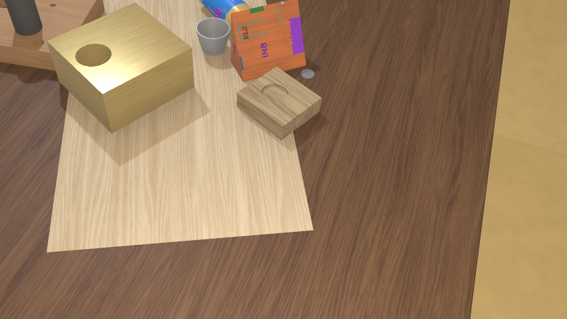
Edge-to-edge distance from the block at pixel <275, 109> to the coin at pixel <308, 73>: 4 cm
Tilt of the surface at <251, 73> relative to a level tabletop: 62°
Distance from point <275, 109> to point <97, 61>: 25 cm
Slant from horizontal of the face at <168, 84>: 90°
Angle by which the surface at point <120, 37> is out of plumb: 90°
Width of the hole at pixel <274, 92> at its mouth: 4 cm
